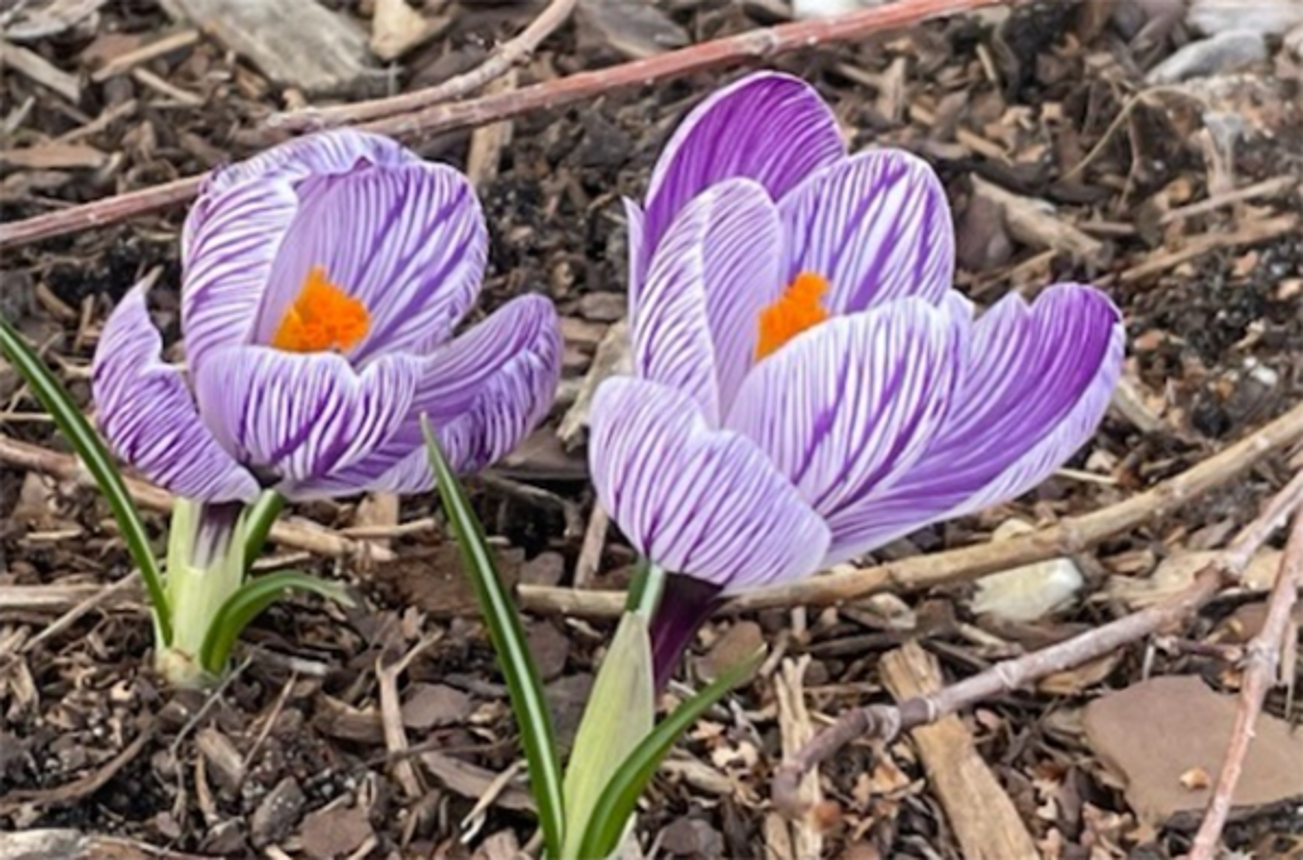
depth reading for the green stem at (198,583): 43.2 cm
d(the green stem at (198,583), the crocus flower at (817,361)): 9.9 cm
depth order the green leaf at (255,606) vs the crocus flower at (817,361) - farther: the green leaf
